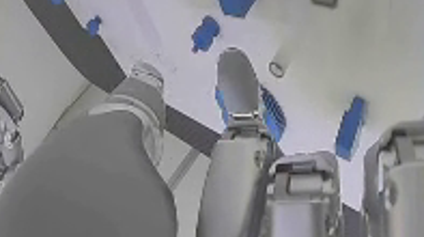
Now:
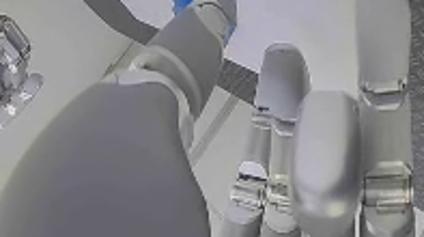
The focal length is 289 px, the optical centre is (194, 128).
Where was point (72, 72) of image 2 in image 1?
[26, 113]
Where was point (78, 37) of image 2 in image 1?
[36, 77]
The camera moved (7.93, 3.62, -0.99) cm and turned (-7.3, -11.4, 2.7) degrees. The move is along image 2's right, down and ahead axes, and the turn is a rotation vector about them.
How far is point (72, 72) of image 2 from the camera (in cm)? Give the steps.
In image 1: (26, 113)
Lens distortion: too large to triangulate
Estimated depth ≈ 147.3 cm
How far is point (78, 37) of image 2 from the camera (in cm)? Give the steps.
In image 1: (36, 77)
Lens distortion: too large to triangulate
Estimated depth ≈ 145.3 cm
